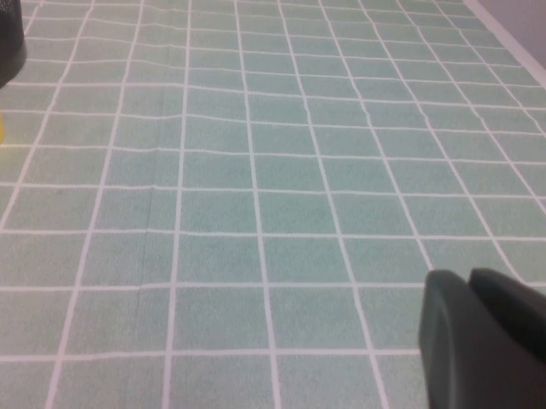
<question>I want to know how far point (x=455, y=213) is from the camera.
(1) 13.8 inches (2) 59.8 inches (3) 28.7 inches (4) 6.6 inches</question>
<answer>1</answer>
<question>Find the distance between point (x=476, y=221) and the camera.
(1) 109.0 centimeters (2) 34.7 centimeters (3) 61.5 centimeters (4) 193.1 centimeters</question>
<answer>2</answer>
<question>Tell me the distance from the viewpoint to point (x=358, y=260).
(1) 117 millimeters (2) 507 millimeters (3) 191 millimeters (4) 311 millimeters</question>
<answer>4</answer>
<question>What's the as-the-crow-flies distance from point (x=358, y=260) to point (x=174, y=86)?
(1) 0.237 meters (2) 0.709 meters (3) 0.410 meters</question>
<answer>1</answer>
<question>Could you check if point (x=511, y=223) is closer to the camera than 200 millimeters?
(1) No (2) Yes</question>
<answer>1</answer>
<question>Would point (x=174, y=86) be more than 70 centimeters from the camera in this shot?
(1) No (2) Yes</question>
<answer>1</answer>
